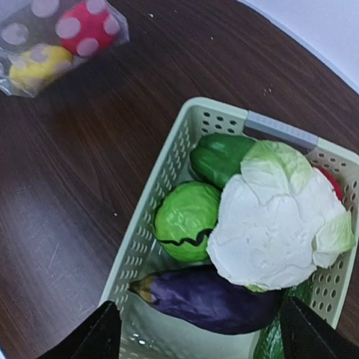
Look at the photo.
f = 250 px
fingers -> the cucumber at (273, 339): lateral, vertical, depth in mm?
Right: 77 mm; down: 155 mm; forward: 71 mm
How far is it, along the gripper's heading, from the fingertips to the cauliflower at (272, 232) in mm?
About 84 mm
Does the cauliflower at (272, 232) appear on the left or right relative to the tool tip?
Right
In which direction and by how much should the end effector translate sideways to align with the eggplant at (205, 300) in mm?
Right: 5 mm
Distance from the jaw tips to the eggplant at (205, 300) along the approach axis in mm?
About 83 mm
